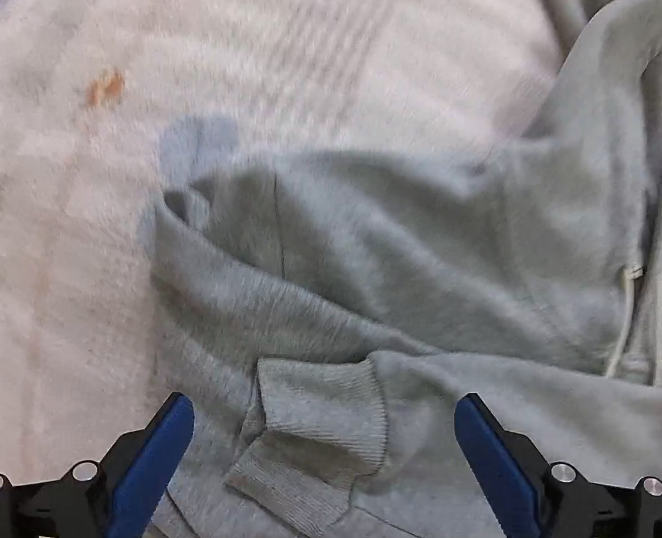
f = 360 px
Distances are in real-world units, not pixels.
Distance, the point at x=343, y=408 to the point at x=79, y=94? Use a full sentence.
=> A straight line from the point at x=343, y=408 to the point at x=79, y=94 would be 261mm long.
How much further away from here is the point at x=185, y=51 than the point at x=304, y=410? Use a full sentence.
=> From the viewpoint, the point at x=185, y=51 is farther than the point at x=304, y=410 by approximately 31mm.
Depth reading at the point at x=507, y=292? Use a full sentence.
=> The point at x=507, y=292 appears at a camera distance of 166mm.
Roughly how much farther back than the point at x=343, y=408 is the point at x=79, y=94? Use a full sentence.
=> Depth-wise, the point at x=79, y=94 exceeds the point at x=343, y=408 by 30mm.
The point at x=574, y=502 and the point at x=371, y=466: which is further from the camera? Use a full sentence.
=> Out of the point at x=574, y=502 and the point at x=371, y=466, the one further from the camera is the point at x=371, y=466.
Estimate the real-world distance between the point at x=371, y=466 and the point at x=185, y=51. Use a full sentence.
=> Taking depth into account, the point at x=371, y=466 and the point at x=185, y=51 are 259mm apart.
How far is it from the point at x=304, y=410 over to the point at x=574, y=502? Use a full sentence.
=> Going straight from the point at x=304, y=410 to the point at x=574, y=502 covers 122mm.
